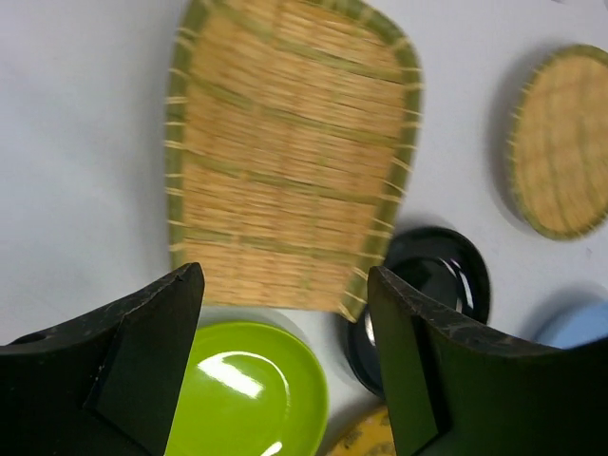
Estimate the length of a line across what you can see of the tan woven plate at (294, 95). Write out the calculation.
Actual span ≈ 16.3 cm
Edges: (166, 139), (409, 165)
Apparent span = sqrt((409 - 166)^2 + (165 - 139)^2) = 244 px
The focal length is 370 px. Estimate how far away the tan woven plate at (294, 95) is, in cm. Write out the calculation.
Distance from the camera = focal length * actual span / apparent span = 370 * 16.3 / 244 = 24.7 cm
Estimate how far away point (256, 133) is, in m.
0.24
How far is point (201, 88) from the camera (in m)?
0.22
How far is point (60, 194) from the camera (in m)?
0.22
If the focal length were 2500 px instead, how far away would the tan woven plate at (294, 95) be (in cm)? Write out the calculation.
Distance from the camera = focal length * actual span / apparent span = 2500 * 16.3 / 244 = 167.0 cm
